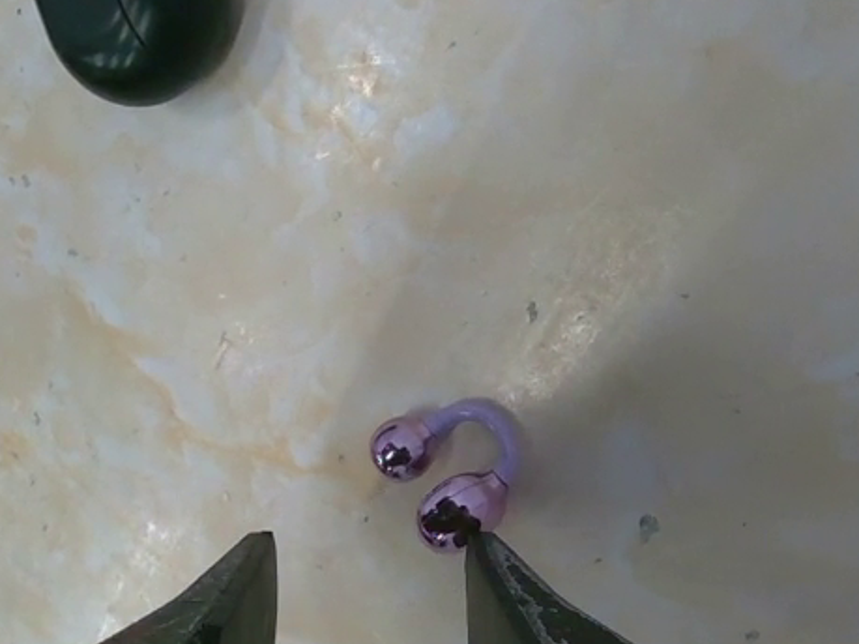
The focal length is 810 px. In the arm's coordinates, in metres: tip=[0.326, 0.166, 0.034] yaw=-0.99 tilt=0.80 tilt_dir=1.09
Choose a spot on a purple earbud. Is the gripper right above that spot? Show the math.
Purple earbud: pixel (461, 508)
Going straight down, the gripper lands at: (419, 520)
Error right in the image ≈ 0.012 m
Error up in the image ≈ 0.006 m
Image right, in the arm's axes = (cos(yaw), sin(yaw)) = (cos(-0.99), sin(-0.99)) = (0.549, -0.836)
Image up, in the arm's axes = (-sin(yaw), cos(yaw)) = (0.836, 0.549)
Move = error right × image right + error up × image up = 0.012 × (0.549, -0.836) + 0.006 × (0.836, 0.549) = (0.012, -0.007) m
New position = tip + move = (0.326, 0.166) + (0.012, -0.007) = (0.338, 0.159) m
Length of the move = √(0.012² + (-0.007)²) = 0.014 m
Lined up (within 0.02 m)? 0.014 < 0.02, so yes
